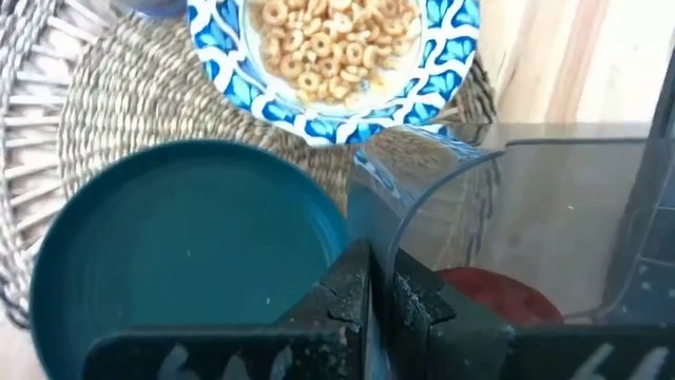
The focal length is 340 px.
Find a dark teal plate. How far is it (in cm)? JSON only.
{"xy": [195, 239], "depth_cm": 22.7}
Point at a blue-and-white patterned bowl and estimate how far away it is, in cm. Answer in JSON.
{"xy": [226, 38], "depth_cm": 20.7}
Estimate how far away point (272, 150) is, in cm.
24.5
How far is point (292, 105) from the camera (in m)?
0.22
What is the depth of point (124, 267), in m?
0.22
